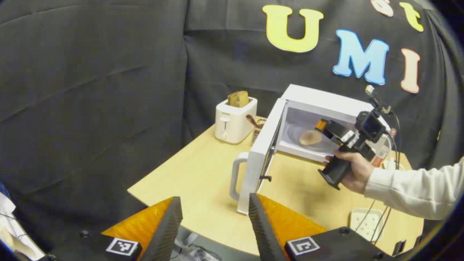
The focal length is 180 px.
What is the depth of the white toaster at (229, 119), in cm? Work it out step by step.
Real span ~ 14.5 cm
Endpoints: (215, 119), (248, 120)
Apparent span = sqrt((248 - 215)**2 + (120 - 119)**2) = 33 px
Depth = focal length * real span / apparent span = 180 * 14.5 / 33 = 79.1 cm
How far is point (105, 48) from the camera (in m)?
0.61
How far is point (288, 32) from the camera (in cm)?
83.0
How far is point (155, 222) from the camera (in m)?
0.10
